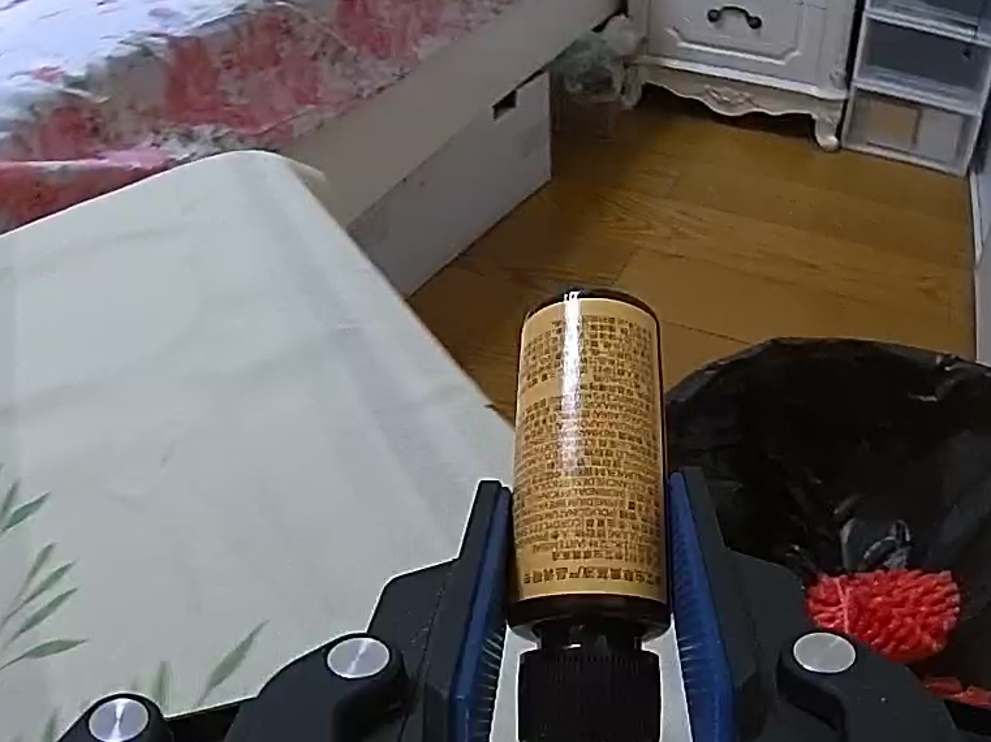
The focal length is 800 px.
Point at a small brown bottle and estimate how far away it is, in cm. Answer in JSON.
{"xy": [585, 449], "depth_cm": 11.0}
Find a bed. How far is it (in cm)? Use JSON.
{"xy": [162, 7], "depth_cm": 71.4}
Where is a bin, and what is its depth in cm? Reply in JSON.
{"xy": [839, 423], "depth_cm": 38.6}
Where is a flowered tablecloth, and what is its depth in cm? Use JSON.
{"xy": [123, 423], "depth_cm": 23.6}
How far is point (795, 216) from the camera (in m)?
1.563
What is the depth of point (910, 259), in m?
1.454
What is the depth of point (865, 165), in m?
1.743
